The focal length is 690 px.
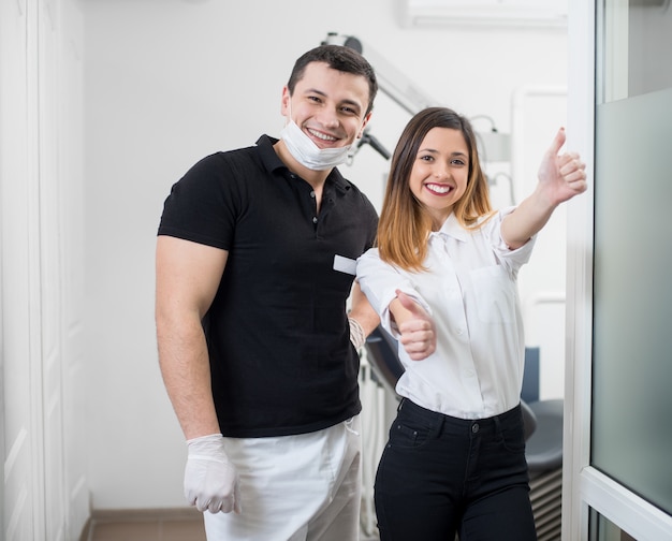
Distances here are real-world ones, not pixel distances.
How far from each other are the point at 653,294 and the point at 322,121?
0.76 meters

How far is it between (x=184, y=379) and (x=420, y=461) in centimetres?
50

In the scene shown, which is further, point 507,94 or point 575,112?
point 507,94

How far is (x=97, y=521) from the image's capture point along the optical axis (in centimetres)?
315

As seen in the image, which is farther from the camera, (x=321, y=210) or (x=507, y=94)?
(x=507, y=94)

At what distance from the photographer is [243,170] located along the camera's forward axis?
4.91ft

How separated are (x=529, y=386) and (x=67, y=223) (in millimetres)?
2091

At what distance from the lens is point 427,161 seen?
57.9 inches

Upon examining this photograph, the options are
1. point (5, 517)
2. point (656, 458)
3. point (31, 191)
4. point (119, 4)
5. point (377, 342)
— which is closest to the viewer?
point (656, 458)

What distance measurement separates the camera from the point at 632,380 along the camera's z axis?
4.25 ft

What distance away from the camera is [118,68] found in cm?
306

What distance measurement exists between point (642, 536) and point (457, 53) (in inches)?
100

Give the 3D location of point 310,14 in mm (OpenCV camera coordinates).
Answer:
(-115, -1172, 3180)

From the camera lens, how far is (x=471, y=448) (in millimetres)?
1333

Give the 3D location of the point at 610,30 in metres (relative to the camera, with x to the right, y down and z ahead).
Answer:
(0.53, -0.46, 1.34)

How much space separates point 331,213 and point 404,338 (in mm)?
463

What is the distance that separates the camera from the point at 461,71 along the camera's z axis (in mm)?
3299

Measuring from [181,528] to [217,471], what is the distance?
77.2 inches

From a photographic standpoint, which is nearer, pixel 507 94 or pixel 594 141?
pixel 594 141

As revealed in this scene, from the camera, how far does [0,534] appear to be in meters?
1.43

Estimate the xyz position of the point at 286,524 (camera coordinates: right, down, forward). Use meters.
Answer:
(-0.11, 0.55, 1.52)

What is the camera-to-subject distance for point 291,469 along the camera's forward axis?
1.50 metres

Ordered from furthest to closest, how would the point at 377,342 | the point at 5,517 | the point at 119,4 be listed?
the point at 119,4
the point at 377,342
the point at 5,517
